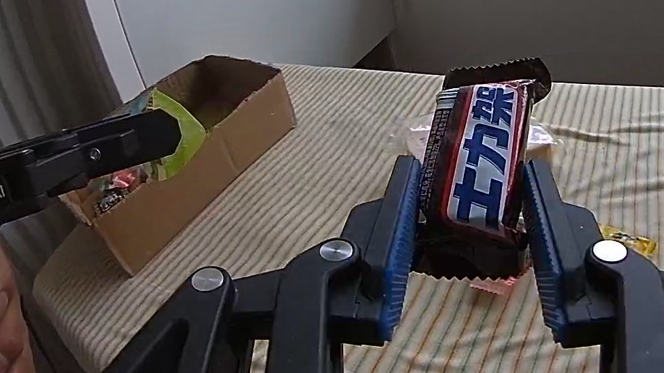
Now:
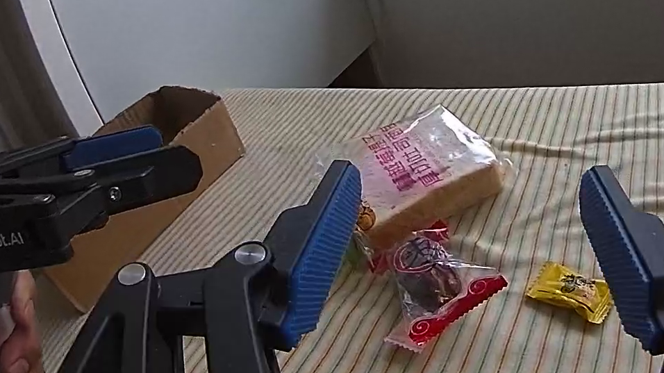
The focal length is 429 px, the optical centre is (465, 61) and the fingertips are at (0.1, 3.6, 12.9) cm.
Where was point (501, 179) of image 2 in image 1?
[552, 157]
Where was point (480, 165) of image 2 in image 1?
[540, 143]
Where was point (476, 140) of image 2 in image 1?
[534, 123]
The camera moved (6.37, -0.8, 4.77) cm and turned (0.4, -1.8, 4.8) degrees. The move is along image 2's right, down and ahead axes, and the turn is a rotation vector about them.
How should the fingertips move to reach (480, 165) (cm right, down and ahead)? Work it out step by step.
Same point in image 1: (540, 143)
Lens distortion: small
Corrected for the turn = (540, 143) rotated by (-0.4, 1.8, -4.8) degrees = (561, 139)
Parallax in x = 561 − 480 = 81 px
Pixels from centre = 561 − 465 = 96 px
Depth = (focal length × move right − pixels from centre × move ahead) / parallax = (429 × 6.37 − 96 × 4.77) / 81 = (2732.73 − 457.92) / 81 = 2274.81 / 81 = 28.1 cm
Right of the camera ≈ 1.0 cm
Down from the camera ≈ 7.0 cm
Offset = (right, down, depth) − fingertips = (1.0, 7.0, 28.1) − (0.1, 3.6, 12.9) = (0.9, 3.4, 15.2) cm
If I closed now, would that point be between the fingertips? no
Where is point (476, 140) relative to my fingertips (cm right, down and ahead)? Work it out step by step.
Same point in image 1: (534, 123)
Lens distortion: small
Corrected for the turn = (534, 123) rotated by (-0.4, 1.8, -4.8) degrees = (553, 120)
Parallax in x = 553 − 476 = 77 px
Pixels from centre = 553 − 465 = 88 px
Depth = (focal length × move right − pixels from centre × move ahead) / parallax = (429 × 6.37 − 88 × 4.77) / 77 = (2732.73 − 419.76) / 77 = 2312.97 / 77 = 30.0 cm
Right of the camera = (x − centre x) × depth / focal length = (476 − 465) × 30.0 / 429 = 0.8 cm
Down from the camera = (y − centre y) × depth / focal length = (140 − 61) × 30.0 / 429 = 5.5 cm
Offset = (right, down, depth) − fingertips = (0.8, 5.5, 30.0) − (0.1, 3.6, 12.9) = (0.7, 1.9, 17.1) cm
If I closed now, would that point be between the fingertips? no
